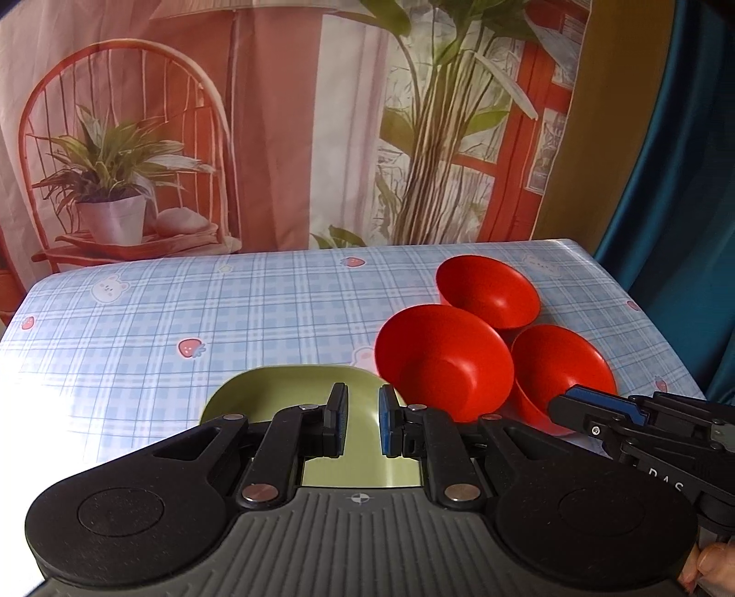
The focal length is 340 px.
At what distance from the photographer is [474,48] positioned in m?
0.327

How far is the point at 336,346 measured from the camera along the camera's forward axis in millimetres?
313

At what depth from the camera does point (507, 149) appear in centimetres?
43.4

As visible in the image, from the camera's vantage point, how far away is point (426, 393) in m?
0.274

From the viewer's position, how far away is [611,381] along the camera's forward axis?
0.246m

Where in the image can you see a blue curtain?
[680, 193]

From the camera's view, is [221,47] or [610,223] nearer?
[221,47]

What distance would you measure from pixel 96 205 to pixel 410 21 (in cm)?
50.4

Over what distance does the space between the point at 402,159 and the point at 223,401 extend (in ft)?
1.245

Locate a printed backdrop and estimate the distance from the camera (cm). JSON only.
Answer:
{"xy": [322, 129], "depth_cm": 40.1}

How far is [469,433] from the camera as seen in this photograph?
88 mm

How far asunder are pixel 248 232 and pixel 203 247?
3.01 inches

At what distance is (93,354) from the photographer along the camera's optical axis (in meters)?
0.267

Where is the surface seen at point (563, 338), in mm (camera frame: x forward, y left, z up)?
(291, -197, -29)

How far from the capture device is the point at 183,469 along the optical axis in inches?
2.42

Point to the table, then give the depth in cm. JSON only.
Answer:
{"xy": [184, 312], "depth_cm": 32.5}

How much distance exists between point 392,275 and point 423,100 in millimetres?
233

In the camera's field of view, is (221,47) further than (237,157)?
No

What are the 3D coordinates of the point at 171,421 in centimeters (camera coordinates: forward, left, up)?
(23.4, 14.9, -9.0)
